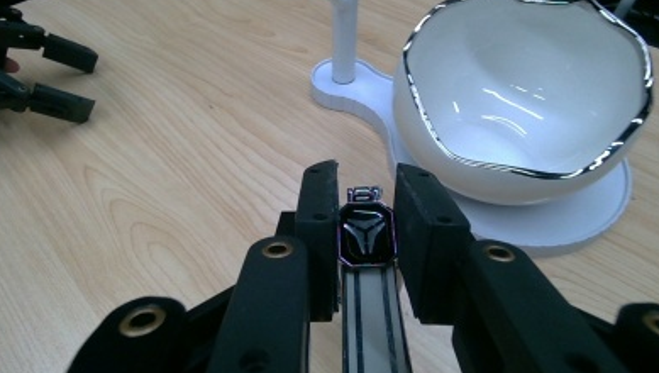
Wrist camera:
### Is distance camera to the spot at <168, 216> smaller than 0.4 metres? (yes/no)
yes

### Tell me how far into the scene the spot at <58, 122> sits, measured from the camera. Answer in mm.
319 millimetres

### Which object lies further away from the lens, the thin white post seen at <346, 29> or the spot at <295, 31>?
the spot at <295, 31>

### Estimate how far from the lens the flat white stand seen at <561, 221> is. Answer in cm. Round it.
23 centimetres

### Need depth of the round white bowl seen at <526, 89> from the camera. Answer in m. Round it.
0.26 metres

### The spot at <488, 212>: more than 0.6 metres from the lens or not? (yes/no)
no

